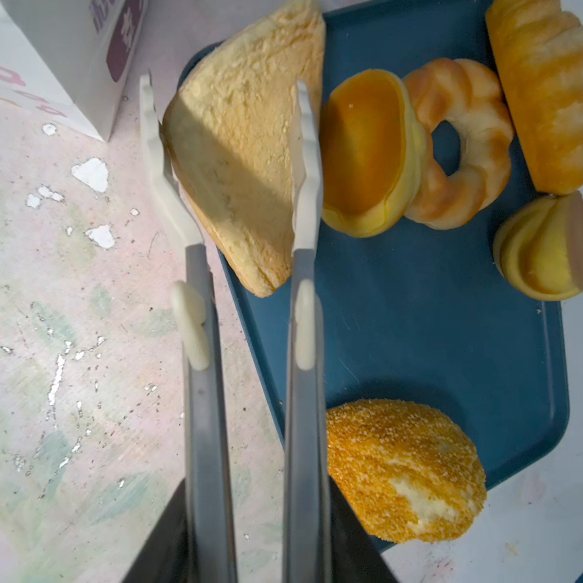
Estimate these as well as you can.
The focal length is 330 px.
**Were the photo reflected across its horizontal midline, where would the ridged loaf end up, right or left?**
Right

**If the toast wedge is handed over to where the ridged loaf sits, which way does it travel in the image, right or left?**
Right

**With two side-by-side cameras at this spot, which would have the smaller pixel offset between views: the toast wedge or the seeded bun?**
The seeded bun

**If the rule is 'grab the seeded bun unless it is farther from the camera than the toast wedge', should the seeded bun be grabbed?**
No

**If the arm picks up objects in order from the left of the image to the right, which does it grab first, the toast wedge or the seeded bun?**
The toast wedge

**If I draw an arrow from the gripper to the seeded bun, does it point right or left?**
Right

